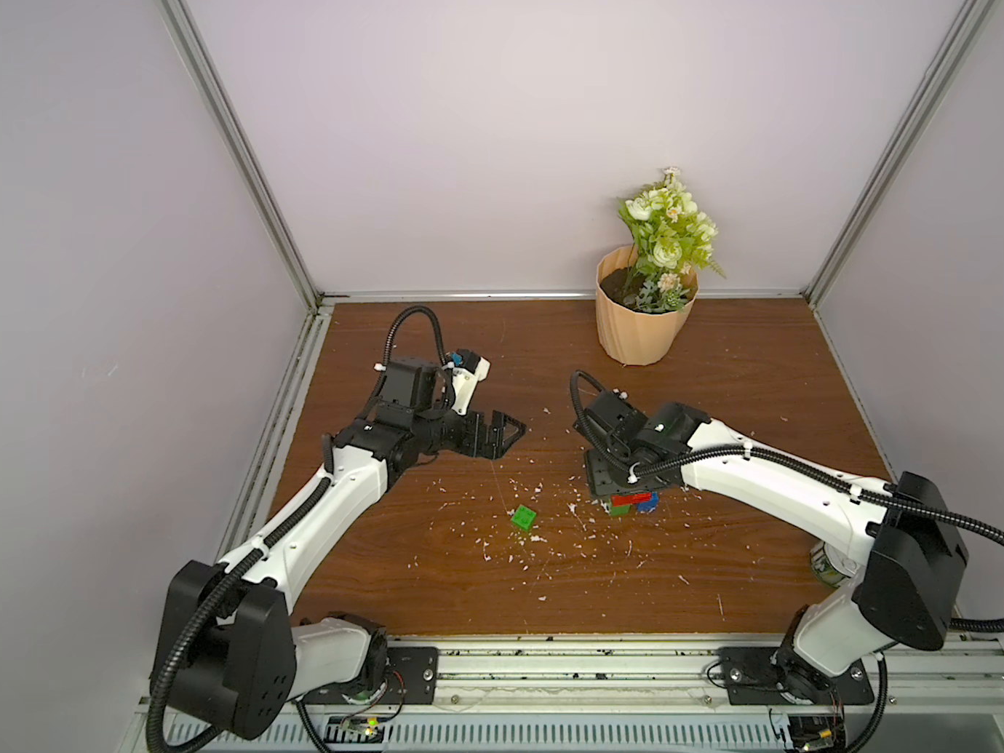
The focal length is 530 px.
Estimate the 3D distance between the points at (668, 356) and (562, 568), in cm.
49.3
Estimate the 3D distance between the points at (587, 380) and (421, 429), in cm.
23.6
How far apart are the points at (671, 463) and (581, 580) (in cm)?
39.9
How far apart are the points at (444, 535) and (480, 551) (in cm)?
6.8
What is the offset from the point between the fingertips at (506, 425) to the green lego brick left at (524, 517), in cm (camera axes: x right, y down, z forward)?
2.8, 16.3, 5.8
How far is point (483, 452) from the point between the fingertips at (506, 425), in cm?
10.0
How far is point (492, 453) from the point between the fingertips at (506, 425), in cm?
10.4
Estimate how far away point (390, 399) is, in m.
0.65
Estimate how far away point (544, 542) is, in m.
0.88
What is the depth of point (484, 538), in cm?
87.8
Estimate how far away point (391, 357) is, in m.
0.66
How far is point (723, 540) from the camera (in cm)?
87.4
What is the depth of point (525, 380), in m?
1.09
